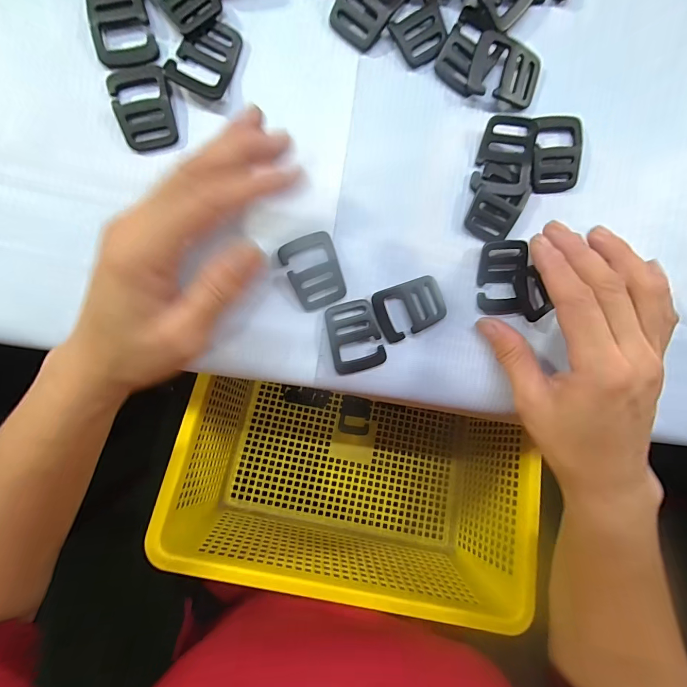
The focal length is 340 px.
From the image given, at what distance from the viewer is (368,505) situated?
0.368 meters

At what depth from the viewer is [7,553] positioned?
0.186 m

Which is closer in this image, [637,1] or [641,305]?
[641,305]

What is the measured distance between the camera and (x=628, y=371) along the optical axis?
0.535 ft

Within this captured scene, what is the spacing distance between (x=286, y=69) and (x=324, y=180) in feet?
0.213

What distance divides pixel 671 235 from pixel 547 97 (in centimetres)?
12.0

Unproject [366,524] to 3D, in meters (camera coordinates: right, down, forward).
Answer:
(0.025, 0.191, 0.363)

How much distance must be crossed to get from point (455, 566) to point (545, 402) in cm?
23.4

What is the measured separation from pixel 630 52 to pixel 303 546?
433 millimetres

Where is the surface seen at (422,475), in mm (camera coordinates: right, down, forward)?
(87, 147, 381)

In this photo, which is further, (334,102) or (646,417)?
(334,102)

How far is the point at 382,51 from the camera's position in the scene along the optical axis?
200 mm

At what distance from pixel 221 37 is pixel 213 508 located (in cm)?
36.7

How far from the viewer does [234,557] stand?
0.267 metres

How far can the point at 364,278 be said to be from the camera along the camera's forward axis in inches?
8.42

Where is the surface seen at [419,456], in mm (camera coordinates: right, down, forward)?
(86, 127, 386)

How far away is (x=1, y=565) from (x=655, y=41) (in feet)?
1.607

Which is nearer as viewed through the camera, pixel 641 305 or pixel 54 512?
pixel 641 305

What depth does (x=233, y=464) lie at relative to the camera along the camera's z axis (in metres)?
0.363

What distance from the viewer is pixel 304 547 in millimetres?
308

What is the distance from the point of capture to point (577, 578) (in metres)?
0.226
